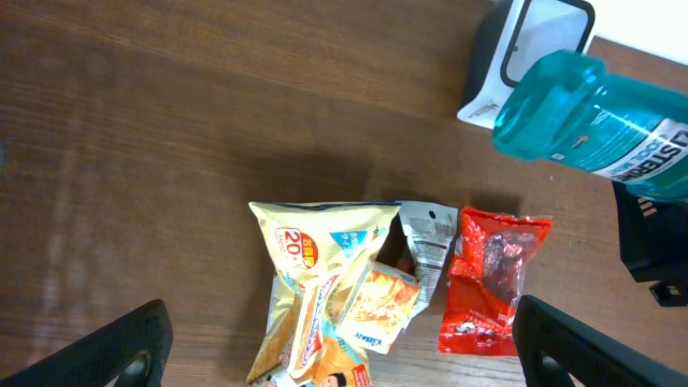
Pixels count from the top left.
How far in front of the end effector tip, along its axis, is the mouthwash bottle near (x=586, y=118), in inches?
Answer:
5.4 inches.
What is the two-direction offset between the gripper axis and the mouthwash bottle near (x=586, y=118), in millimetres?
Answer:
146 millimetres right; 21 millimetres up.
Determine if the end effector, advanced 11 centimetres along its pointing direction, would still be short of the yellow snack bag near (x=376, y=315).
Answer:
Yes.
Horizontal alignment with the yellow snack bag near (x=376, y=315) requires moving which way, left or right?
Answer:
Right.
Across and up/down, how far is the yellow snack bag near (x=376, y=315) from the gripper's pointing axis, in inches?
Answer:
1.1 inches right; 6.4 inches down.
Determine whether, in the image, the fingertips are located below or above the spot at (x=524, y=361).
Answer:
Above.
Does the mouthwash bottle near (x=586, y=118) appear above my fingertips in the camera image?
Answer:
Yes.
